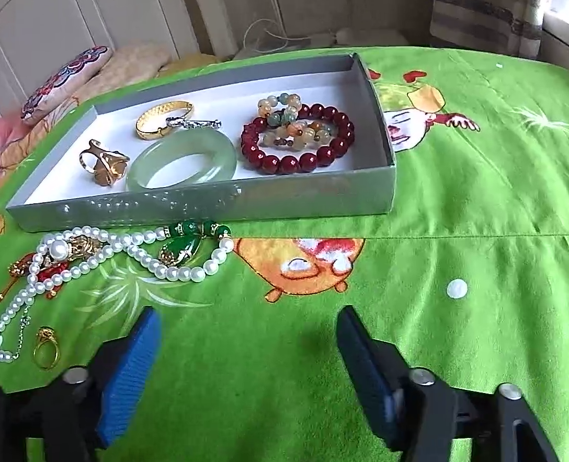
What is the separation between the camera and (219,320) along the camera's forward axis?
0.141 metres

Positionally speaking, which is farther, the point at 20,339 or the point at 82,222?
the point at 82,222

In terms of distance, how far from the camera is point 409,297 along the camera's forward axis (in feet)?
0.433

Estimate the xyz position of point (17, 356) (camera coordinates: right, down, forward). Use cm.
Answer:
(-16.1, 7.9, 13.5)

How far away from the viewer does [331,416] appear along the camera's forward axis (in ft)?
0.346

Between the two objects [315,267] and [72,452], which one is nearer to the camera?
[72,452]

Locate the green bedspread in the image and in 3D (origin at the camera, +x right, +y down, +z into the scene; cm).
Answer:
(481, 211), at (10.7, -1.0, 15.1)

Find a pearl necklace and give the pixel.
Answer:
(118, 247)

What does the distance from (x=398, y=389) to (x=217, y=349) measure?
8.4cm

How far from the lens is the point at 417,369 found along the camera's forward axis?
7.8cm

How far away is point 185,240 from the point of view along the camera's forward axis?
172 millimetres

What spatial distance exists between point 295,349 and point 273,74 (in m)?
0.242

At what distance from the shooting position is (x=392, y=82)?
0.879 feet

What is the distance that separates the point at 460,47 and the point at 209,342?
2.464 ft

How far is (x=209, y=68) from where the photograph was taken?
0.362 m

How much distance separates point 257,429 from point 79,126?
0.331 meters

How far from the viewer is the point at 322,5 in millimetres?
806

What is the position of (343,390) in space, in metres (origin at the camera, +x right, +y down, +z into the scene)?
(0.024, 0.061, 0.112)

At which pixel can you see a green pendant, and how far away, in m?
[183, 248], 0.168 m

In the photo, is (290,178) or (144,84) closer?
(290,178)

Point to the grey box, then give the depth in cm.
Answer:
(298, 196), 15.9 cm
